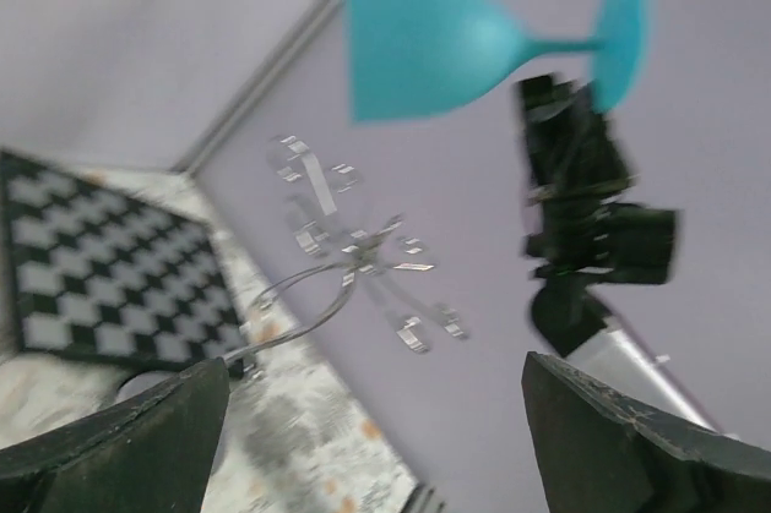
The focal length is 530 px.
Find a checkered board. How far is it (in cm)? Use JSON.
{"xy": [123, 300], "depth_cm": 63.7}
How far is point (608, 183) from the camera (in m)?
0.417
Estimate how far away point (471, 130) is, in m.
0.825
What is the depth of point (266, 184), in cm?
96.4
